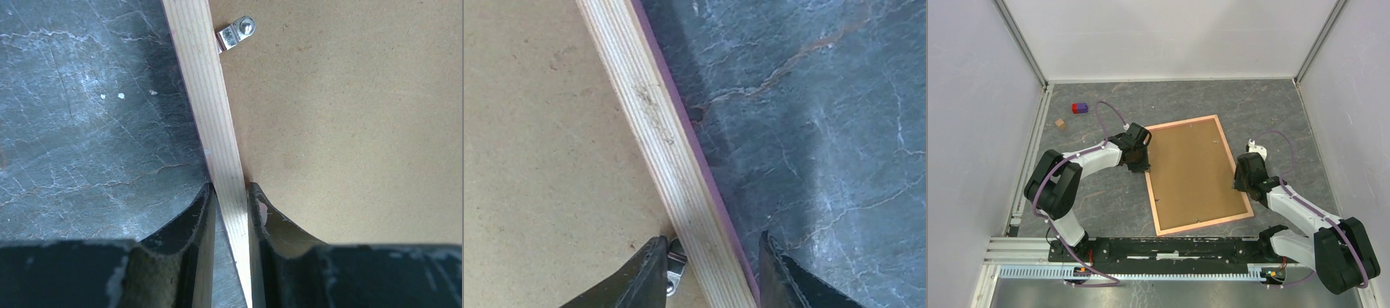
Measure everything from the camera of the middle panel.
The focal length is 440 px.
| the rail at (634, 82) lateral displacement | 1.0in left. |
